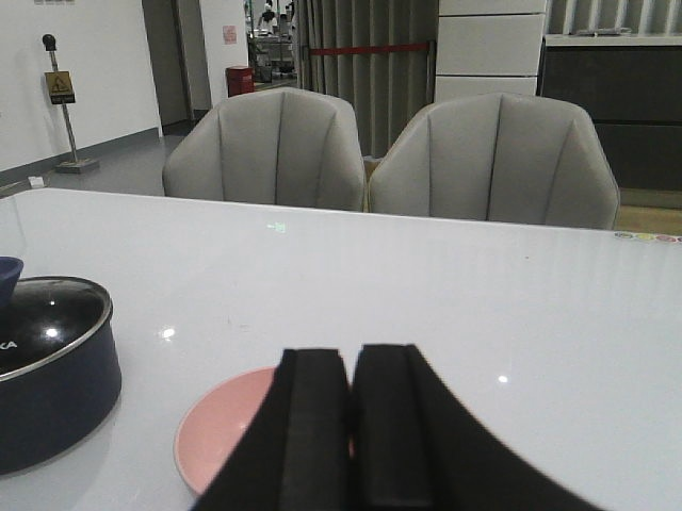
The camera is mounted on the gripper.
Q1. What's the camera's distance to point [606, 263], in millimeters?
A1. 714

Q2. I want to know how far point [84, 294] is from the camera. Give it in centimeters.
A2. 49.3

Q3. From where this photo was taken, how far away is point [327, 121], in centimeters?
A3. 119.3

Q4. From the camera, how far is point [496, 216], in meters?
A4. 1.138

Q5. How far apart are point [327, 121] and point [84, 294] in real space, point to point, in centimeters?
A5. 80.1

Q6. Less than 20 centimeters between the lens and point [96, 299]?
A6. no

